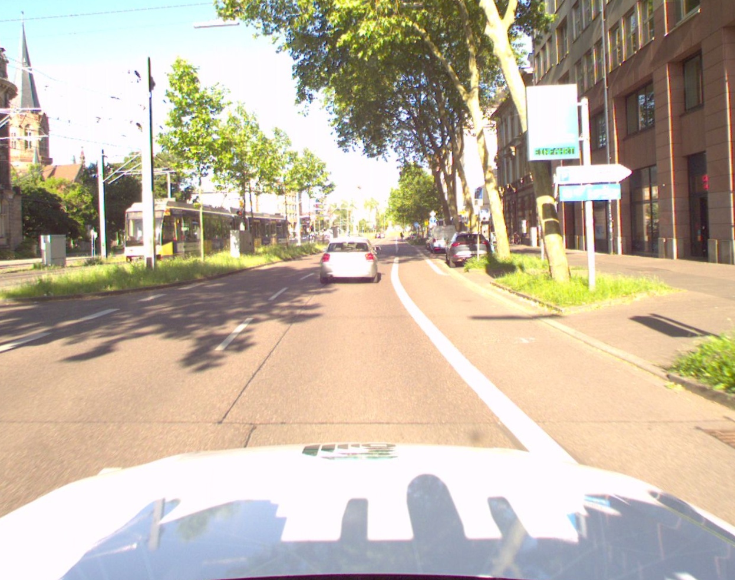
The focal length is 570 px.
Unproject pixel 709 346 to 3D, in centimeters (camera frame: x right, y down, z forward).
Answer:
(330, 52, 580)

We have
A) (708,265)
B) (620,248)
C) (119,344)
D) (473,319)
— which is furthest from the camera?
(620,248)

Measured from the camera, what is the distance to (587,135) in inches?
1271

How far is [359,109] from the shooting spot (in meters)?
31.7

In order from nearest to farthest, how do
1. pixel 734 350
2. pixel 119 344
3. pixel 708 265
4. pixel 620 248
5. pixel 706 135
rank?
pixel 734 350, pixel 119 344, pixel 708 265, pixel 706 135, pixel 620 248

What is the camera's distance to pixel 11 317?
422 inches

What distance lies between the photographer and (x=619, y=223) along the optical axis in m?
27.3

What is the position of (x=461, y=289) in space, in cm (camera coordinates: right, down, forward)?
(246, -5, 1548)

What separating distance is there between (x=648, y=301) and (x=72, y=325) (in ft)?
34.2

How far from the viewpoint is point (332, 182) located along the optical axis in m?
49.8

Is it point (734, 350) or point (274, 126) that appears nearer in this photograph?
point (734, 350)

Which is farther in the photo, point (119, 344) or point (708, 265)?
point (708, 265)

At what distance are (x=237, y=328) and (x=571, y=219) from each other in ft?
103

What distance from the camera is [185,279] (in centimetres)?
1771

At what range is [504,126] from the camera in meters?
56.1

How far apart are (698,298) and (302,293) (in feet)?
27.8

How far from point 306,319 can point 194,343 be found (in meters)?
2.62

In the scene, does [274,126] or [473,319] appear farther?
[274,126]

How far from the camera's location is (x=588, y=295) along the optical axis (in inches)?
444

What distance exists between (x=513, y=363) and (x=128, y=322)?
6.57 m

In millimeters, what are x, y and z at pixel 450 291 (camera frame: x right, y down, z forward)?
(2087, -10, 15003)

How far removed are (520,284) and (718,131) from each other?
10.0 metres

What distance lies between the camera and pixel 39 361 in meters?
6.87
